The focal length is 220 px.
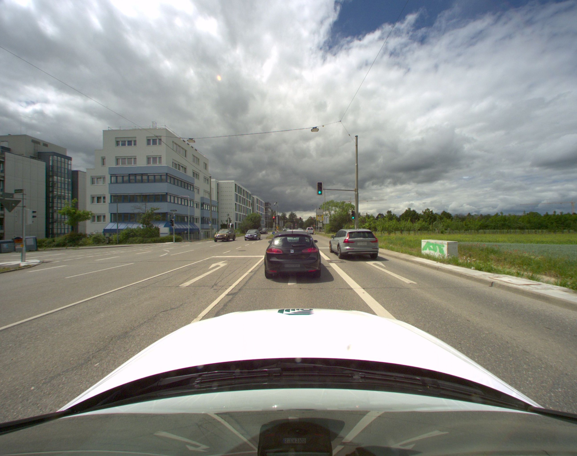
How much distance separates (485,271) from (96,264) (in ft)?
52.1

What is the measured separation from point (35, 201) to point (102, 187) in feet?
57.2

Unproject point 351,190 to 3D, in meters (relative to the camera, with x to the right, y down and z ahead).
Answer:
(6.08, -3.67, 22.13)

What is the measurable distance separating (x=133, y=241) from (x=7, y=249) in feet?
48.7

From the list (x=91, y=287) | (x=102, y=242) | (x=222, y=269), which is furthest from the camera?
(x=102, y=242)

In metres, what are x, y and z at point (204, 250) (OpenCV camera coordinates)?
(-6.63, 1.77, 16.18)

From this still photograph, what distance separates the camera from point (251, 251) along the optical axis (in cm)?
1419

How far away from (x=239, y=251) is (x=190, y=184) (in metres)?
41.3

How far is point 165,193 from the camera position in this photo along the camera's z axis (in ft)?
132

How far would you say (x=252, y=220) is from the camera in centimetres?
6048

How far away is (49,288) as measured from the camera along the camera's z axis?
602 cm

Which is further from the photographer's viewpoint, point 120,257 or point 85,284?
point 120,257

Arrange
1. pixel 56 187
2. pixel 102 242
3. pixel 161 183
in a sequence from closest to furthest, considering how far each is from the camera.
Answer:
pixel 102 242 < pixel 161 183 < pixel 56 187

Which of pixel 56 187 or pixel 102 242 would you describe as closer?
pixel 102 242

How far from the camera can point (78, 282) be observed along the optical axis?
22.1 feet

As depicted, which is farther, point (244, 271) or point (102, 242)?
point (102, 242)

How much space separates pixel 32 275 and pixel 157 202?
119ft

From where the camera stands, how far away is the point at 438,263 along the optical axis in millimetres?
7935

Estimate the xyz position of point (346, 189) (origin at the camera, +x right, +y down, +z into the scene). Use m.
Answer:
(5.56, -3.72, 22.08)

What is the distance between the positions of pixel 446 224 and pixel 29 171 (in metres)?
97.2

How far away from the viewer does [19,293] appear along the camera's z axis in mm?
5669

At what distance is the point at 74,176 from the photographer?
53755 mm

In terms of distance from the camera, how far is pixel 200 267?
351 inches
